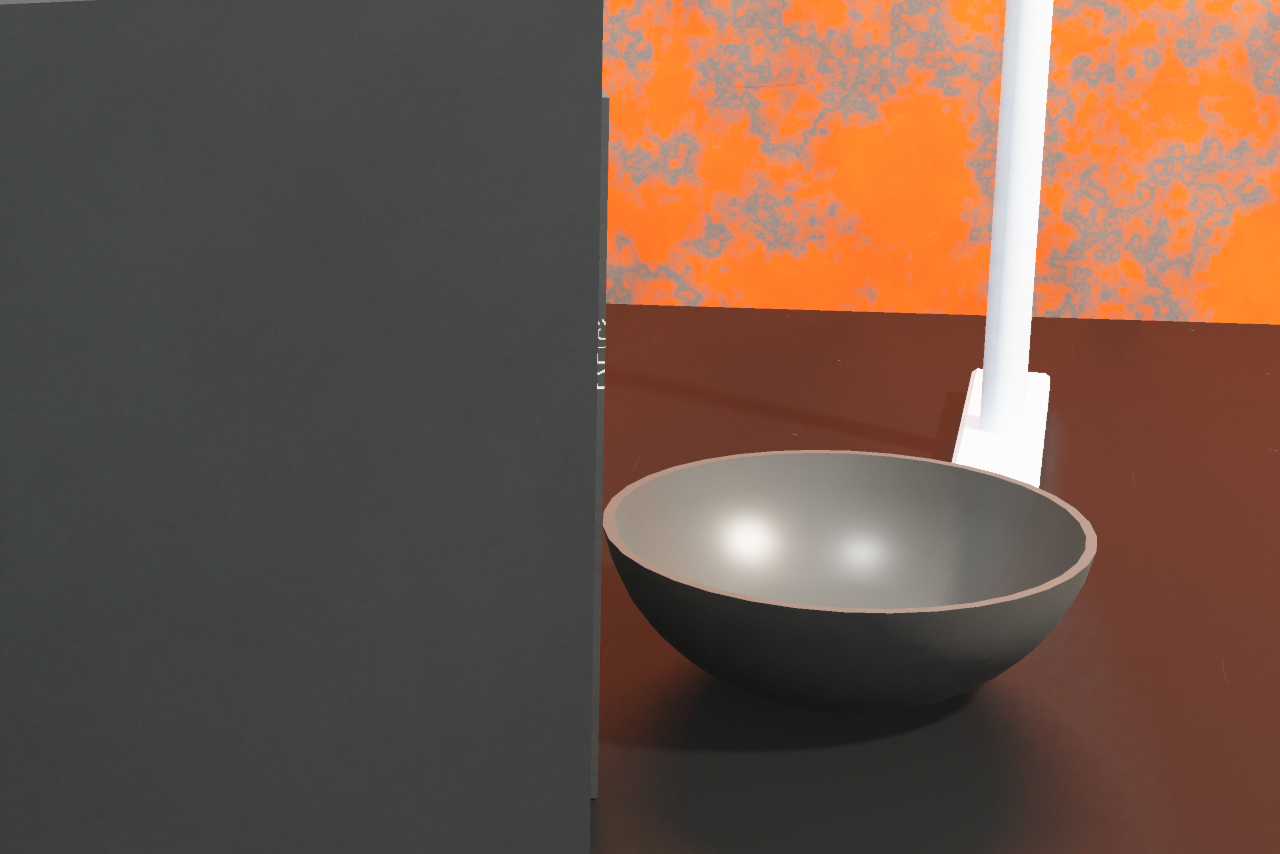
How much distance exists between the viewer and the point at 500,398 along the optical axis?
389 mm

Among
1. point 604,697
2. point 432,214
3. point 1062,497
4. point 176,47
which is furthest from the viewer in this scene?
point 1062,497

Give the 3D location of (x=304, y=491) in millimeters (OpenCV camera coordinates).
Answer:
(-51, 10, 376)

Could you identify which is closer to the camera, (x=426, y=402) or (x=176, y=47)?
(x=176, y=47)

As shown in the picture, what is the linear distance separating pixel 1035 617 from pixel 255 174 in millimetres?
326

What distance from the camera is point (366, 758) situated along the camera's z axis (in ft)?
1.29

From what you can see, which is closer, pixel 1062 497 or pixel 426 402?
pixel 426 402

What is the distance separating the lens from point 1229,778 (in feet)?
2.05

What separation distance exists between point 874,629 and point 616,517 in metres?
0.10

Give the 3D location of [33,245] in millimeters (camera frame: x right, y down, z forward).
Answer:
(-85, -25, 345)

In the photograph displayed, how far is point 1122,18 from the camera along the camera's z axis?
1039 mm

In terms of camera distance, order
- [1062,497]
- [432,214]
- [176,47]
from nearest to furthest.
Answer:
[176,47]
[432,214]
[1062,497]

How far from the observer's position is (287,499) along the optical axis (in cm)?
37.5

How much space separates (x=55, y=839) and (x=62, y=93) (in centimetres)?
11.3

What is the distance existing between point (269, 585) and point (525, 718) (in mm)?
54

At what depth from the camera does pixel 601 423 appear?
57.5 cm

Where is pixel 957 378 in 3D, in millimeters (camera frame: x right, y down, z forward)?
(127, -19, 980)

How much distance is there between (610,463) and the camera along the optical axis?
0.86m

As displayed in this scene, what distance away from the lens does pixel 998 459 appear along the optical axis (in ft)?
2.75

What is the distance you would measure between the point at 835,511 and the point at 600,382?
0.587ft

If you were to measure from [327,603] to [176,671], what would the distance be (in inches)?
1.01

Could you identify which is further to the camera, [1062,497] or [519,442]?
[1062,497]

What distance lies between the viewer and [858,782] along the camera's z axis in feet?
2.02
